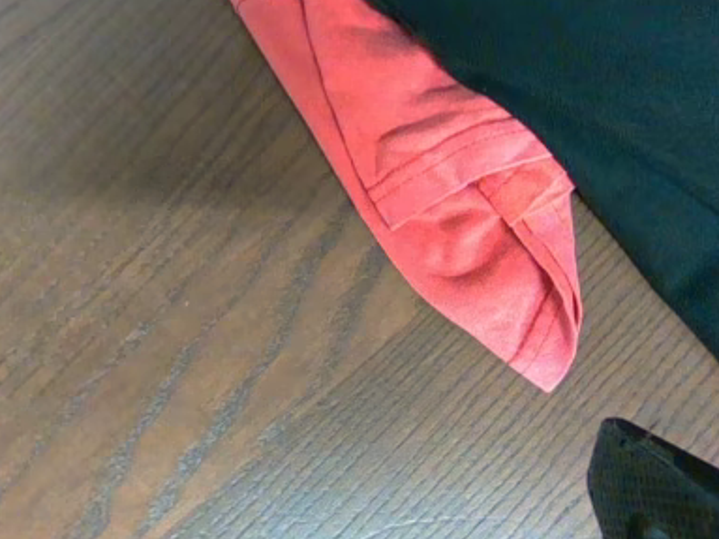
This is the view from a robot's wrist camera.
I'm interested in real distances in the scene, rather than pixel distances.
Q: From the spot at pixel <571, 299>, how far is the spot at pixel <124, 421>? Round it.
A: Roughly 0.17 m.
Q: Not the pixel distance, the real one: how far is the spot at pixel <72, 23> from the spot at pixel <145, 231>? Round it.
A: Roughly 0.10 m.
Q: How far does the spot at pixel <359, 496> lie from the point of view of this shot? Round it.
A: Roughly 0.23 m.
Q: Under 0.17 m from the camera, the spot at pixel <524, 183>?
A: No.
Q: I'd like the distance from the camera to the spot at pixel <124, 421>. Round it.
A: Roughly 0.22 m.
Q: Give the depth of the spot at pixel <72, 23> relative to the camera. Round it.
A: Roughly 0.24 m.
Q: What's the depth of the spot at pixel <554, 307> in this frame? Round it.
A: Roughly 0.23 m.
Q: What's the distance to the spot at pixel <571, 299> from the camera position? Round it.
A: Roughly 0.22 m.
